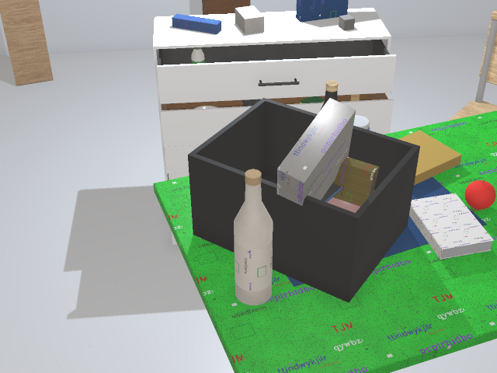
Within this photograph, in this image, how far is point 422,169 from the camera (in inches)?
69.84

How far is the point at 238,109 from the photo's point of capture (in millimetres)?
2529

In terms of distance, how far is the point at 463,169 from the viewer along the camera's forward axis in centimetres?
182.7

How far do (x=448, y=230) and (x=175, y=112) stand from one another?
1234 millimetres

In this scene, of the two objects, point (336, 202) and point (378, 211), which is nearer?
point (378, 211)

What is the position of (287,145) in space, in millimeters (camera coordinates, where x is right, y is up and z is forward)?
(96, 99, 1706)

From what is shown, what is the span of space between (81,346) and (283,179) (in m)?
1.43

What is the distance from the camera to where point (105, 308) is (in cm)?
261.2

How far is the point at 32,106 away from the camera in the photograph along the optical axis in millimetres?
3861

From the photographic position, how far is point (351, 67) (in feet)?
8.23

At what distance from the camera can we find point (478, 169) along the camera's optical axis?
1826 mm

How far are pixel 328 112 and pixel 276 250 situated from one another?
313mm

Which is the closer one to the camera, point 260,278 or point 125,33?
point 260,278

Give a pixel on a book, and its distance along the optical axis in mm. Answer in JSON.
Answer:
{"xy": [449, 226], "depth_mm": 1586}

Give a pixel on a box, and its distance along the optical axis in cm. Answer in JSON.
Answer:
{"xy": [317, 154], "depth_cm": 133.2}

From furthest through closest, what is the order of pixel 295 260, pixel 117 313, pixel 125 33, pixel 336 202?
1. pixel 125 33
2. pixel 117 313
3. pixel 336 202
4. pixel 295 260

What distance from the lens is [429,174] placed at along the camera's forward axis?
178.4cm

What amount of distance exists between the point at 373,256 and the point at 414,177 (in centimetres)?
21.1

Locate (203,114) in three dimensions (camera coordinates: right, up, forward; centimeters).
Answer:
(-16.4, 25.9, 252.9)
